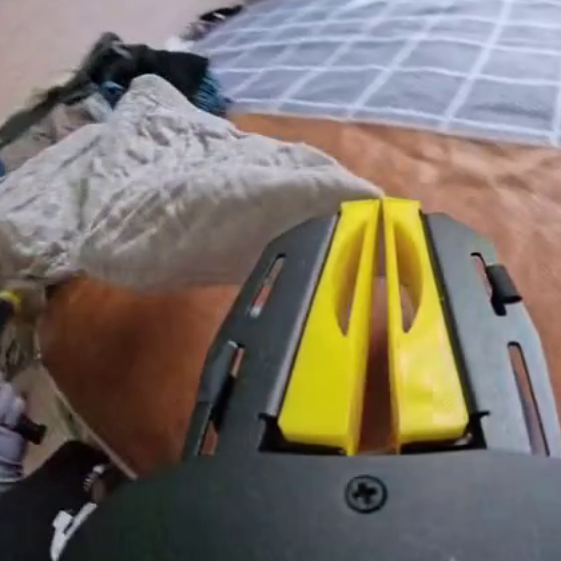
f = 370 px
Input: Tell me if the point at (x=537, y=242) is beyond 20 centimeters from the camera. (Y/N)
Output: Y.
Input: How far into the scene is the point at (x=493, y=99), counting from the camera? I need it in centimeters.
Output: 53.9
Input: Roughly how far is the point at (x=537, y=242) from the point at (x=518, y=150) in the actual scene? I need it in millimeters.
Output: 179
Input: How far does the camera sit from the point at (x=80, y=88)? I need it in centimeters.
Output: 63.4
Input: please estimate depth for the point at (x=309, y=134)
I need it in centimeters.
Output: 66.2
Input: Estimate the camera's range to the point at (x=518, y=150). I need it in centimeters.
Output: 45.5
